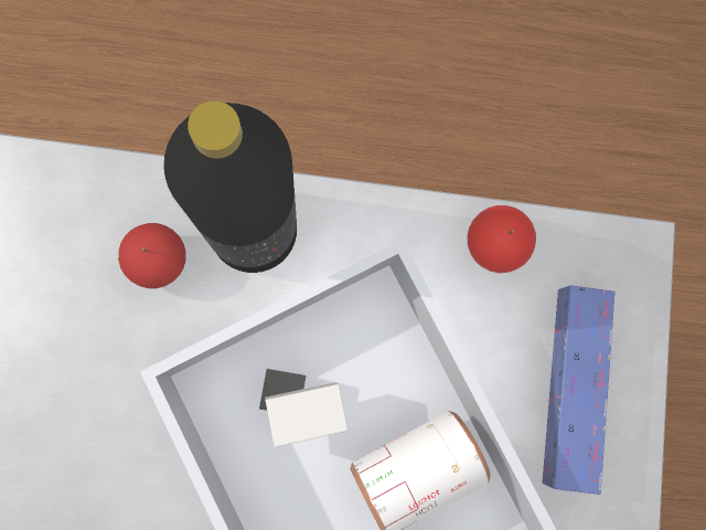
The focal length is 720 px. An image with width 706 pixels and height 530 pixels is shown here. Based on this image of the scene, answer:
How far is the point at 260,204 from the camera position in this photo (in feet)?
1.595

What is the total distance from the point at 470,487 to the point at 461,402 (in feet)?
0.308

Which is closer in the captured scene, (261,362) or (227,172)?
(227,172)

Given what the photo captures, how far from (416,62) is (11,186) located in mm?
1202

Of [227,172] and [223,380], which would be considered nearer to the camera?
[227,172]

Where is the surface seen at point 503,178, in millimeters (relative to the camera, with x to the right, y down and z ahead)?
(356, -205, 1708)

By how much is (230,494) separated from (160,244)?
9.63 inches

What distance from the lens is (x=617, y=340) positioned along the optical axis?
2.412ft

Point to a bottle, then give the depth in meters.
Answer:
[235,183], 0.461 meters

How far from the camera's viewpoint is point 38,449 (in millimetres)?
685

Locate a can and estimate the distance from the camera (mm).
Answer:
[420,473], 629 mm

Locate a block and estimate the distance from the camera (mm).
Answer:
(306,414), 641 mm

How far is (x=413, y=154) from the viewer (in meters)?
1.703

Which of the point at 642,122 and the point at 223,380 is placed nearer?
the point at 223,380

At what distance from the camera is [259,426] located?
698 millimetres

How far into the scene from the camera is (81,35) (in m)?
1.695

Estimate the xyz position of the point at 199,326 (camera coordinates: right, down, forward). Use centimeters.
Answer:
(-15.1, 6.0, 71.1)

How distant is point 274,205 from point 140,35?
138.1 centimetres

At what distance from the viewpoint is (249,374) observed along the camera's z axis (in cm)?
70.4

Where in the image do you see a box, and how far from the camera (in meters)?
[578, 390], 0.688 meters

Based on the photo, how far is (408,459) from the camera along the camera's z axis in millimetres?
635
